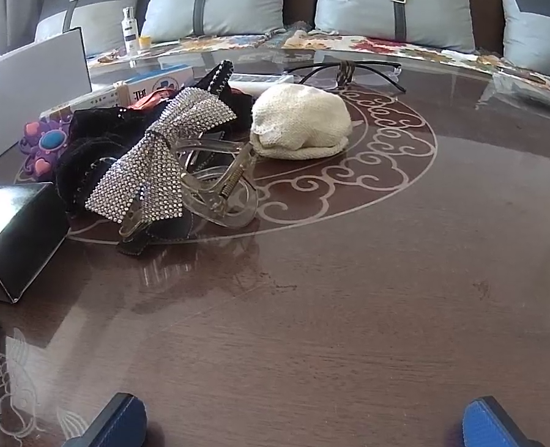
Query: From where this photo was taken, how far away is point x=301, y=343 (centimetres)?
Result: 13.0 centimetres
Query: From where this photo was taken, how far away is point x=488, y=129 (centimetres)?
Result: 30.5 centimetres
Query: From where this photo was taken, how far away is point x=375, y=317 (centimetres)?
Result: 13.8 centimetres
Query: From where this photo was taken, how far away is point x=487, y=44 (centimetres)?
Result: 114.8 centimetres
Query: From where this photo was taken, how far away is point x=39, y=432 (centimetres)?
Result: 10.1 centimetres
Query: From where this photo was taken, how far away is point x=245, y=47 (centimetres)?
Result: 98.6 centimetres
